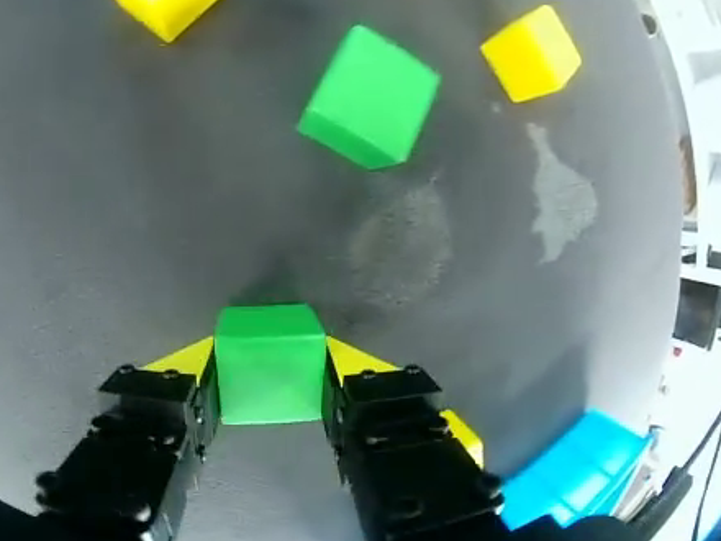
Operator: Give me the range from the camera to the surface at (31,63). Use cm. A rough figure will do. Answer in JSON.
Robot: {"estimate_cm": 7}
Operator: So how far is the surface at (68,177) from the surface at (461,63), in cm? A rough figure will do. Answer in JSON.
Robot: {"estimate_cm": 15}
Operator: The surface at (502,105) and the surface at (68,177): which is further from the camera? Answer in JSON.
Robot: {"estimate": "surface at (502,105)"}
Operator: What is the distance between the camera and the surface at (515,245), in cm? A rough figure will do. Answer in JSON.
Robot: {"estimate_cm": 14}
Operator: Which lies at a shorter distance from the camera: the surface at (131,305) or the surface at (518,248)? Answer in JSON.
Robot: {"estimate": "surface at (131,305)"}
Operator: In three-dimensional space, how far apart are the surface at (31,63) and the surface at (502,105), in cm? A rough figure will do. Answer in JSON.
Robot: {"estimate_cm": 19}
